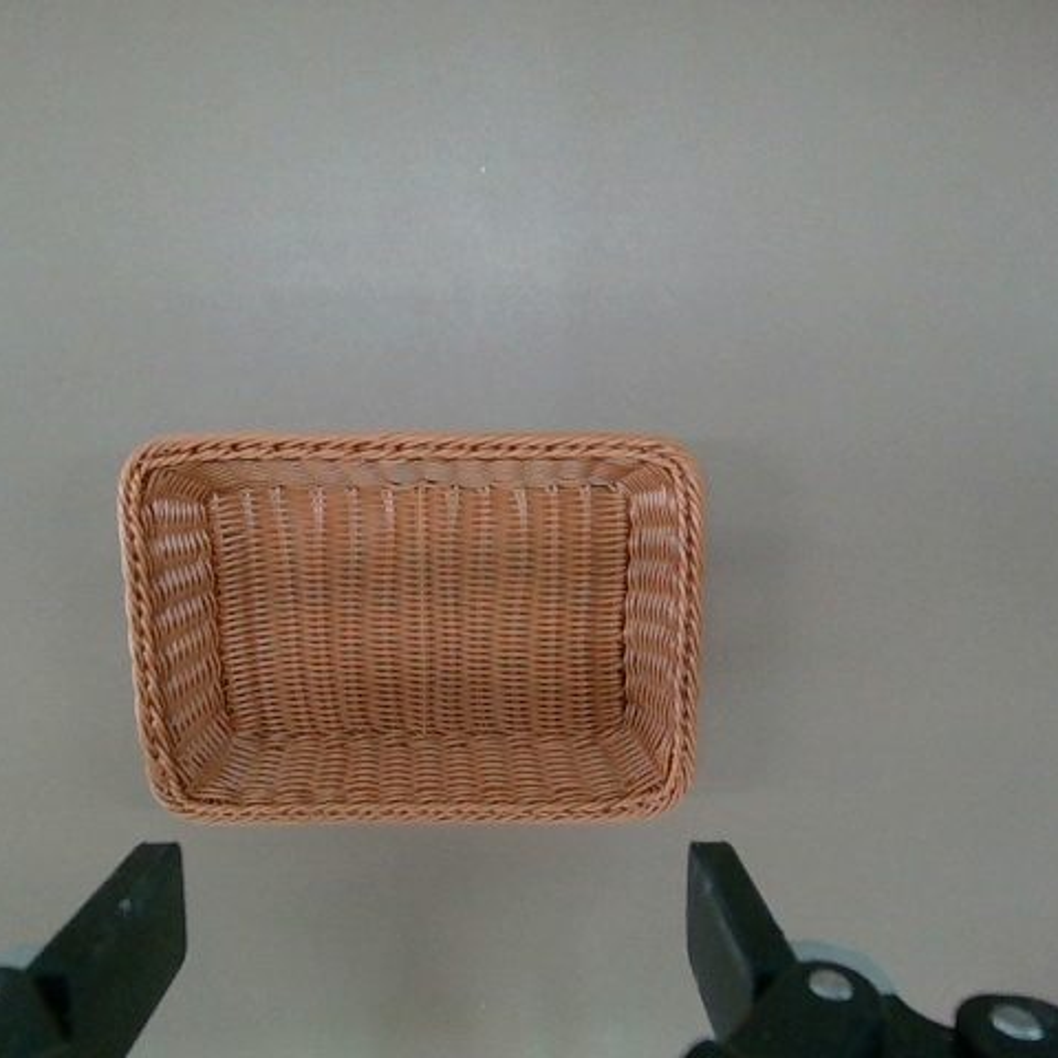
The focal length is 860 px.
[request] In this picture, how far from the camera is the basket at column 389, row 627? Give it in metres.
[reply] That's 0.570 m.
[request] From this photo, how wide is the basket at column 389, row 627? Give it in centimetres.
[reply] Maybe 23.9 cm.
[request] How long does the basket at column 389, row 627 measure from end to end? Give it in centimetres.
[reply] Best guess, 34.0 cm.
